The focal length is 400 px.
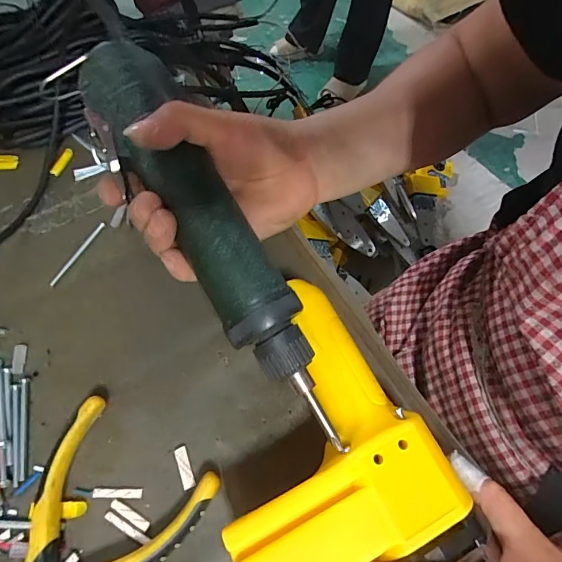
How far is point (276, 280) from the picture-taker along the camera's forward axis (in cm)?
20.7

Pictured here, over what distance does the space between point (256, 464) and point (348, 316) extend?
0.388ft

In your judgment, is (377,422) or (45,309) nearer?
(377,422)

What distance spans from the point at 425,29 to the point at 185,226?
200.8 centimetres

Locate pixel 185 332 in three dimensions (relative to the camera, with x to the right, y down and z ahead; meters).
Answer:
(-0.068, 0.037, 0.291)

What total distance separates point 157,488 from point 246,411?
0.066 metres

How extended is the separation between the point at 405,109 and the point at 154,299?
0.753 feet

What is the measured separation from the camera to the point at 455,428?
33.6cm

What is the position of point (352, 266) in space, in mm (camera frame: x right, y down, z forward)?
(198, -41, 1109)

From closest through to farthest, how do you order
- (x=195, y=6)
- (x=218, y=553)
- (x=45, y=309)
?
(x=218, y=553), (x=45, y=309), (x=195, y=6)

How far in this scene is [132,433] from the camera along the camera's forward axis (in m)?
0.259

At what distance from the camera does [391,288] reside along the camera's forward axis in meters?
0.458

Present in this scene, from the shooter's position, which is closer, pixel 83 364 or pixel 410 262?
pixel 83 364

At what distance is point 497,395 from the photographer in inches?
11.91

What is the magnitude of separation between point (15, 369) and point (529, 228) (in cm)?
33.3

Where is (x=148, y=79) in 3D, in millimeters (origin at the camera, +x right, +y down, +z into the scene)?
(-74, -112, 224)

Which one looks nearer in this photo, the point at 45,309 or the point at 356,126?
the point at 356,126

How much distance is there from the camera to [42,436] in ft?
0.849

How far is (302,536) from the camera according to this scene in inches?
7.43

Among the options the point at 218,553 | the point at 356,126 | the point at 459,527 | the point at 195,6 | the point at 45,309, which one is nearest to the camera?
the point at 459,527

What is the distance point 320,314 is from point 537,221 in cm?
12.9

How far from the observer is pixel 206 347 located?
284 mm

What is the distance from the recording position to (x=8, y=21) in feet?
1.299
